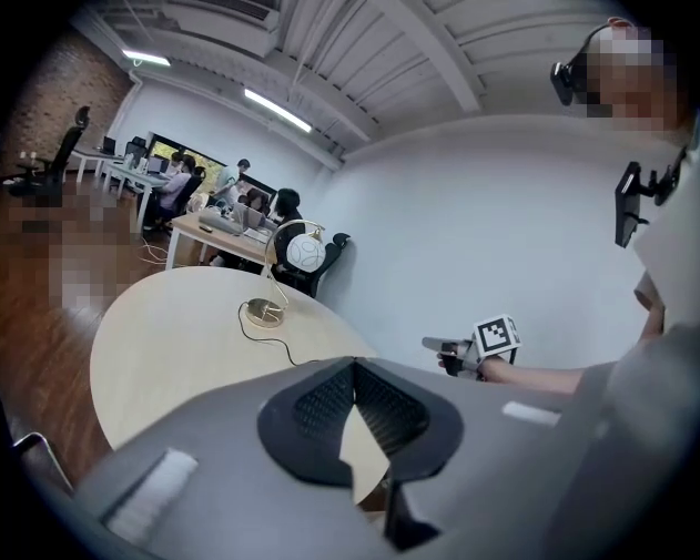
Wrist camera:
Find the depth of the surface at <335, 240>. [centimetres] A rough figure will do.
188 cm
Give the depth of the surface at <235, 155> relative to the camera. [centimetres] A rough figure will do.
263 cm
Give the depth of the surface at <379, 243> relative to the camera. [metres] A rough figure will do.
1.50 m
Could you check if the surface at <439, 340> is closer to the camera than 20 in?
Yep
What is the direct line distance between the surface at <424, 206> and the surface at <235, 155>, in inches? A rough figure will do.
152 in
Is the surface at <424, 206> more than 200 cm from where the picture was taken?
Nope
